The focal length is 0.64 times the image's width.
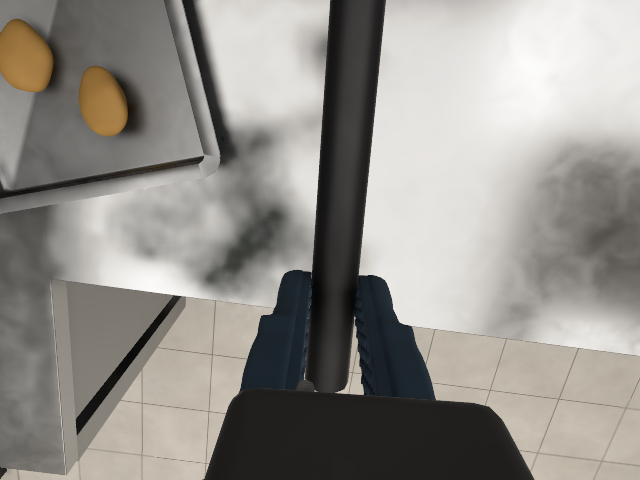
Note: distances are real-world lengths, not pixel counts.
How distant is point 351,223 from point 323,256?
16mm

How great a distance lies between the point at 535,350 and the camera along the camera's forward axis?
1735 mm

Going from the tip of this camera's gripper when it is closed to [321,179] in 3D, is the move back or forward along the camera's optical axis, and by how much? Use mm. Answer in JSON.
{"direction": "back", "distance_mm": 19}

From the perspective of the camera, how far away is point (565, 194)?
60.0 cm

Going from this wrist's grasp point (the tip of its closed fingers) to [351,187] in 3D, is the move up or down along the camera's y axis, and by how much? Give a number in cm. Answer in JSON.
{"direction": "up", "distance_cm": 3.9}

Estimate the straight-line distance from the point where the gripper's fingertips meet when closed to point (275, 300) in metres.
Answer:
0.51

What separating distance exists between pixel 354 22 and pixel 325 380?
0.13 m

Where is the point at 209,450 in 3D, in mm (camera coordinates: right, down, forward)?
(-513, 978, 1946)

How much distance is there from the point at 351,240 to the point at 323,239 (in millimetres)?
10

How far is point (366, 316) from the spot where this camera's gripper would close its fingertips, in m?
0.04

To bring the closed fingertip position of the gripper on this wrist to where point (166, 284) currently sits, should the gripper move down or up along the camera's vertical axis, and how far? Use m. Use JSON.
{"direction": "down", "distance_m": 0.049}

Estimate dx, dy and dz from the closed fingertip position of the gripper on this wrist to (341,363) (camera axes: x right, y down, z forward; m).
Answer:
(0.003, 0.028, -0.003)

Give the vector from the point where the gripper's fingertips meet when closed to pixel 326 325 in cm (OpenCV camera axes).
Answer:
(-0.3, 1.2, -0.9)

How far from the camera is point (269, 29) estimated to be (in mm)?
541

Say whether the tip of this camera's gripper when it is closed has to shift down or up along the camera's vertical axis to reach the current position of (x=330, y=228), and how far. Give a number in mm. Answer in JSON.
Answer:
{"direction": "up", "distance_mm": 25}

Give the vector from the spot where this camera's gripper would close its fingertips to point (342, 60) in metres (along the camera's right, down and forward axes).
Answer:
(0.002, -0.078, -0.034)

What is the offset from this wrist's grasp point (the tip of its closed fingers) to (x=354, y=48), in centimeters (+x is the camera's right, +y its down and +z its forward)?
(0.5, -8.1, -3.5)

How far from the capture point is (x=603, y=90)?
55.5 centimetres

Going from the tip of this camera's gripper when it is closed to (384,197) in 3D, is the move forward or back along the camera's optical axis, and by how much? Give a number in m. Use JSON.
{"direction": "forward", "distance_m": 0.440}

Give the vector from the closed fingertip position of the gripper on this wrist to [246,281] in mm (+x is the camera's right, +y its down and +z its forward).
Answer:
(-120, 44, 488)
